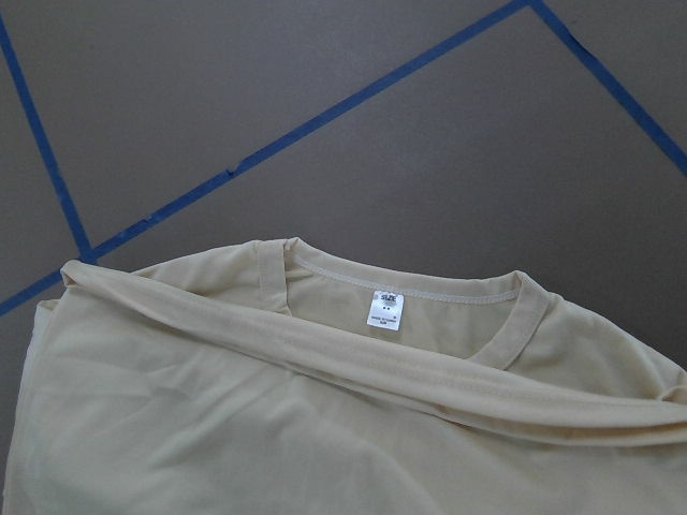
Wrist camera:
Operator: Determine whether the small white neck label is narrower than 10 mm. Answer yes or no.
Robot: No.
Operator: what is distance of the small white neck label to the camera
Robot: 329 mm from the camera.
